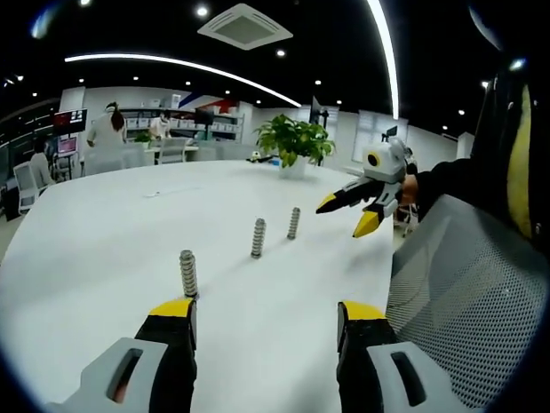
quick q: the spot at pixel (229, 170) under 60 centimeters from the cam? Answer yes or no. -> No.
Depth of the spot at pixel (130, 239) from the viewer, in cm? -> 24.2 centimeters.
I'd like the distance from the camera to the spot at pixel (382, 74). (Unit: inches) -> 105.8 inches.
